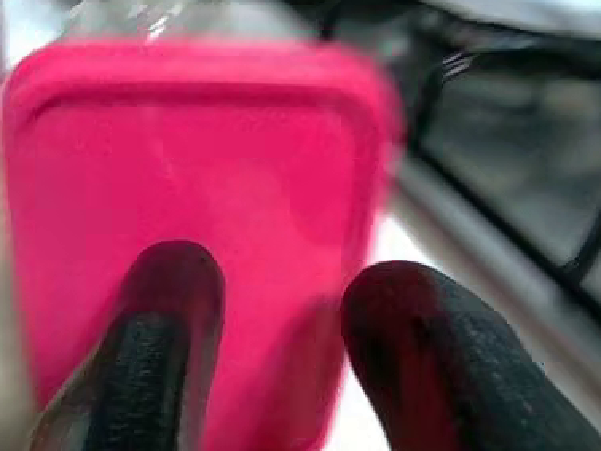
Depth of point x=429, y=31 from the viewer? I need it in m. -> 0.365 meters
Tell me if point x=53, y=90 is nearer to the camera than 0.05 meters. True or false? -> False
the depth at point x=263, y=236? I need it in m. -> 0.108 meters
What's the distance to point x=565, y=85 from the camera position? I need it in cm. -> 32.7 centimeters
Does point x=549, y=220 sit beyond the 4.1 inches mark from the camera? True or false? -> True
